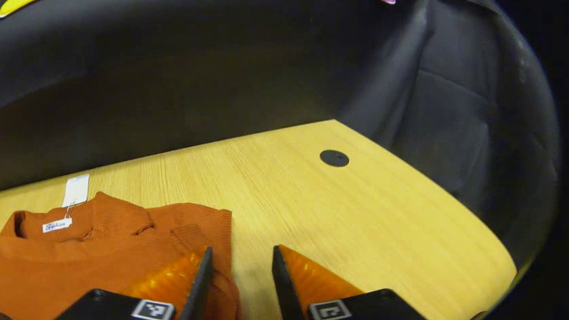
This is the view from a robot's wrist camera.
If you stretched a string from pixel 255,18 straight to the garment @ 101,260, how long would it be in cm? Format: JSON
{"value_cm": 42.0}
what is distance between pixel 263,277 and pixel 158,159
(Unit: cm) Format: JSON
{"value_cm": 27.1}
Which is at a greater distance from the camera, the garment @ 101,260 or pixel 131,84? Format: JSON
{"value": "pixel 131,84"}
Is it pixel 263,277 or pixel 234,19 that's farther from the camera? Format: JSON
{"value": "pixel 234,19"}
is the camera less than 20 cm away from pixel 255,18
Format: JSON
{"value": false}
